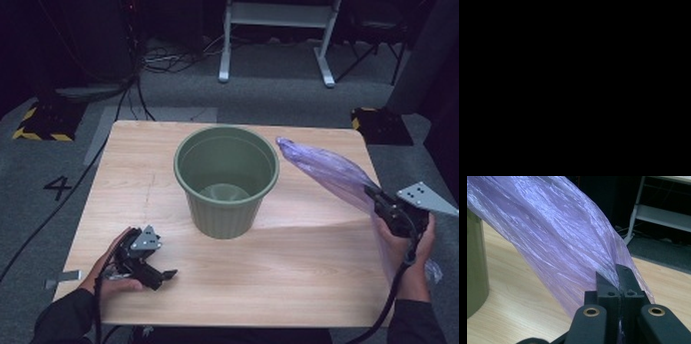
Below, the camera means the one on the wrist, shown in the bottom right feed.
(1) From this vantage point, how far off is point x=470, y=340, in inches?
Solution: That's 10.7 inches.
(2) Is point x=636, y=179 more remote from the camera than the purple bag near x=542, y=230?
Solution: Yep.
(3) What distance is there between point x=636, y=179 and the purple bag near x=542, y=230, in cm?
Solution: Looks like 187.6 centimetres.
